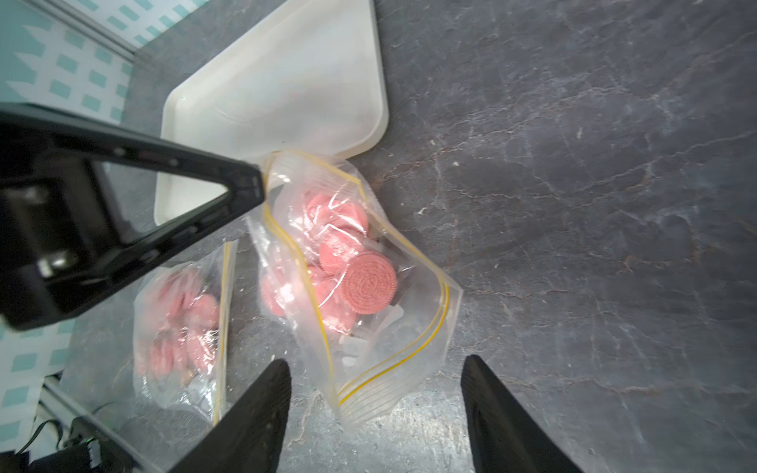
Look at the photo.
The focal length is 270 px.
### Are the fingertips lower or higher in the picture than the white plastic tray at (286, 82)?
The fingertips are lower in the picture.

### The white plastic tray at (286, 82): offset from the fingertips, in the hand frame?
The move is 0.116 m left, 0.092 m up and 0.331 m forward.

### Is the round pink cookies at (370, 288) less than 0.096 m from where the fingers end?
yes

